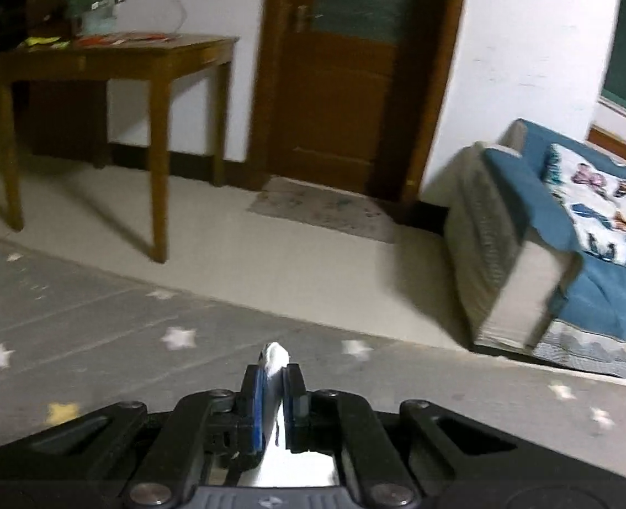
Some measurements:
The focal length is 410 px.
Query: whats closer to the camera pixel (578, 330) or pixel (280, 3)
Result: Pixel (578, 330)
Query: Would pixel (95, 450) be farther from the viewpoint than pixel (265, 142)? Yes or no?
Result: No
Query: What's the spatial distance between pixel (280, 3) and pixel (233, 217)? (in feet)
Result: Approx. 3.3 feet
